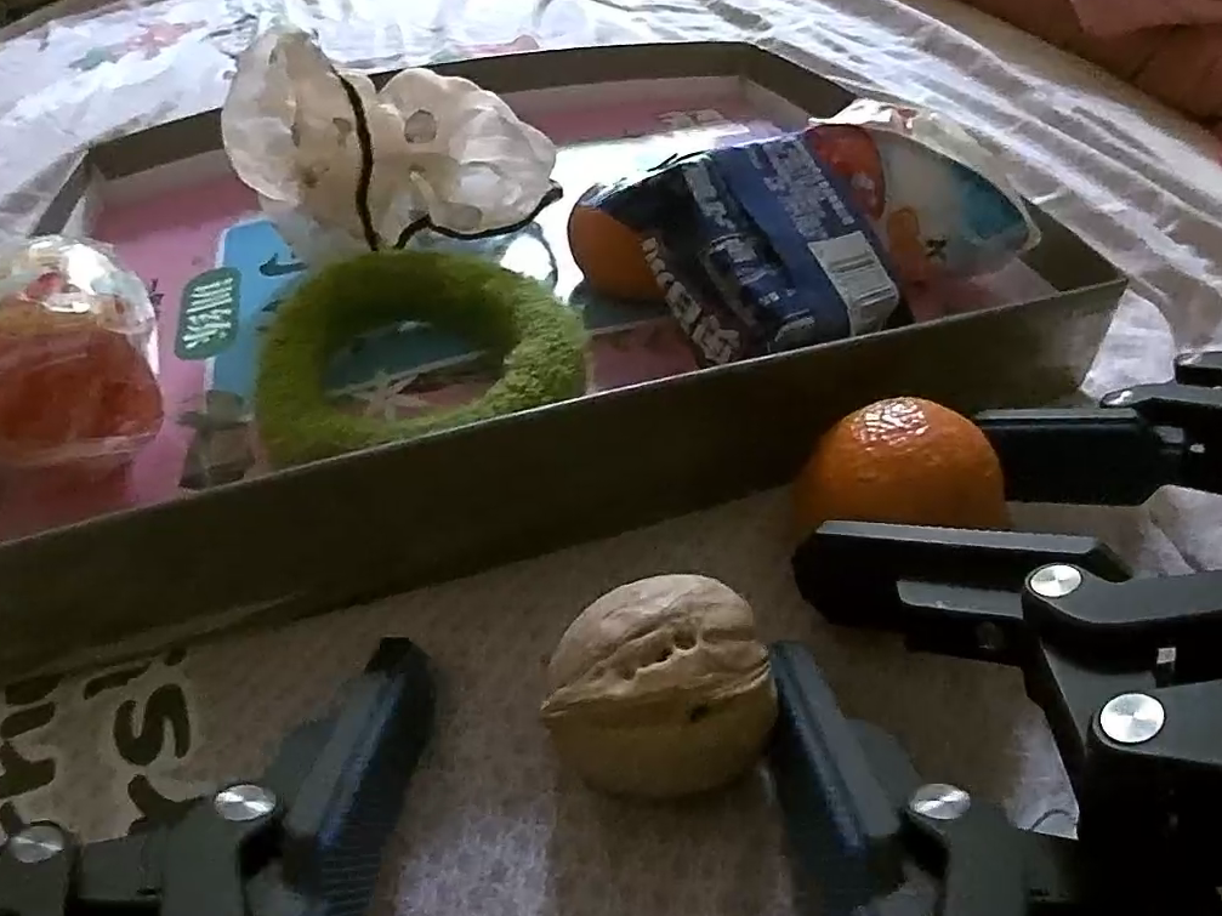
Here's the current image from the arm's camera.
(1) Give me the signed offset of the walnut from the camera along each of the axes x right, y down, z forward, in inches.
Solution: 0.3, 1.2, 3.8
